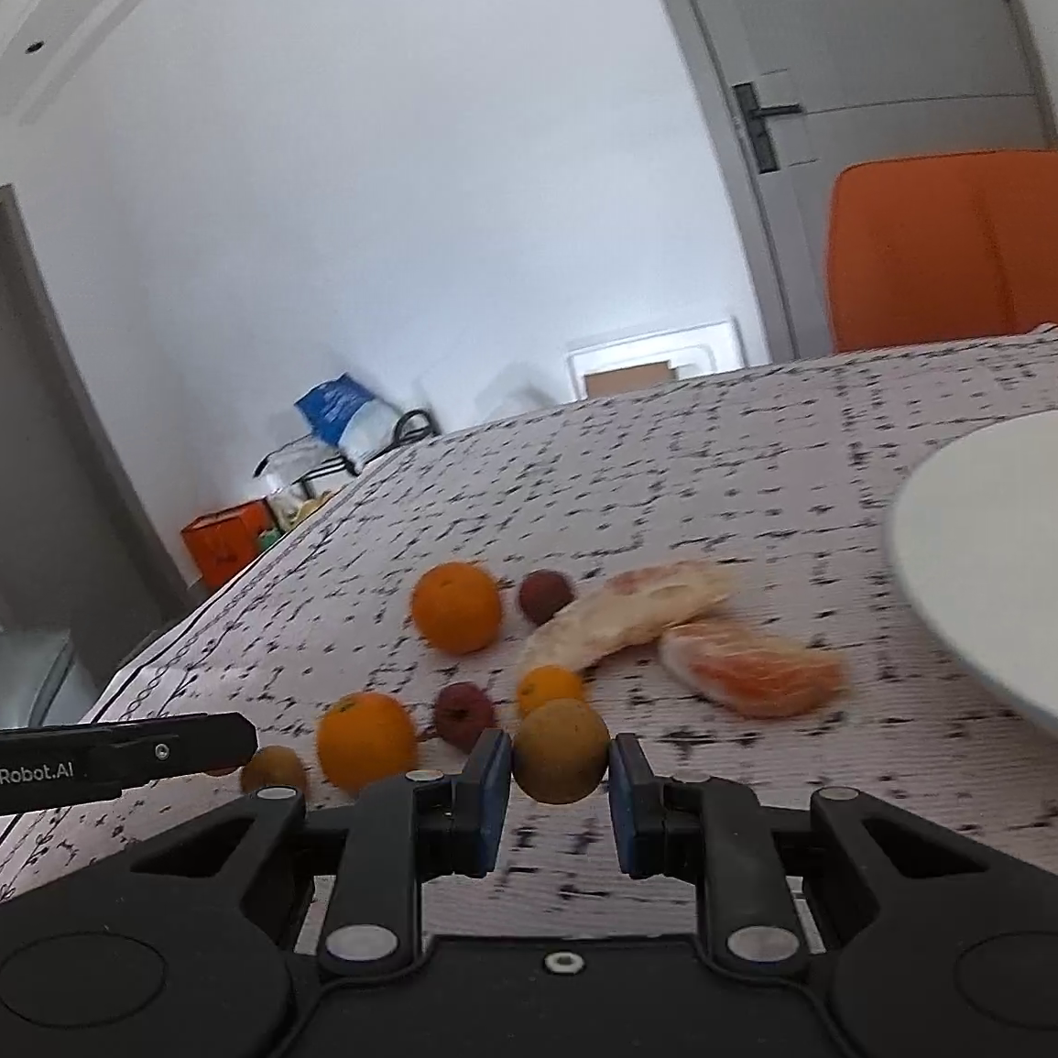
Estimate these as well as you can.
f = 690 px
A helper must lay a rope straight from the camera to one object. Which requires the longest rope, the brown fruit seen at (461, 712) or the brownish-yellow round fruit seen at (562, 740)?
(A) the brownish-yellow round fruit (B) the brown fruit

(B) the brown fruit

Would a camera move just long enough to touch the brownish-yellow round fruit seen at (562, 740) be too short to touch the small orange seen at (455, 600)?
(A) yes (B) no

(A) yes

